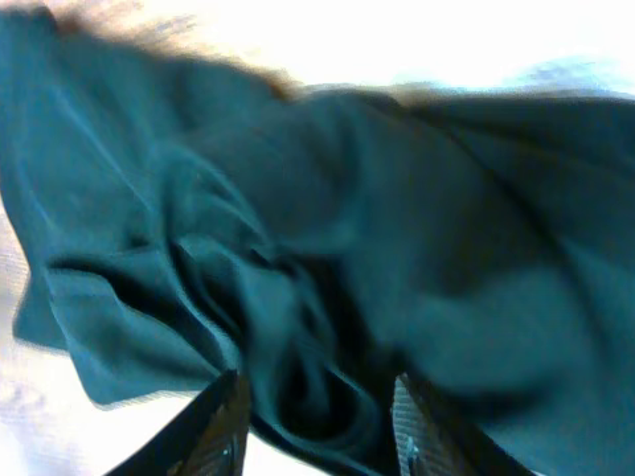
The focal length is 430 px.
Q1. By how much, and which way, is the dark fabric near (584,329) off to the side of the gripper?
A1. 80 mm right

Q2. gripper pushed 20 mm where it points... still short of the dark fabric?
A2. Yes

